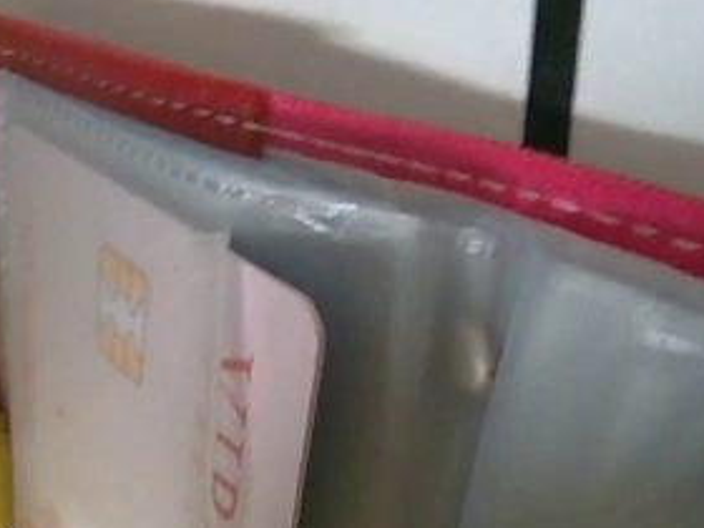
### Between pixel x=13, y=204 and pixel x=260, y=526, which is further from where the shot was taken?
Pixel x=13, y=204

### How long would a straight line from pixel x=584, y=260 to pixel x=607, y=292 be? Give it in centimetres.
About 0.3 centimetres

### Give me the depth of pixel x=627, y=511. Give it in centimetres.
About 7.0 centimetres

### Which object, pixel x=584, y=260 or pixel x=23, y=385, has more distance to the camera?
Pixel x=23, y=385

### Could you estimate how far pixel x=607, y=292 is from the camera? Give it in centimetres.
About 6.9 centimetres

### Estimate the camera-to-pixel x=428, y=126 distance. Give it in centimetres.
About 8.1 centimetres

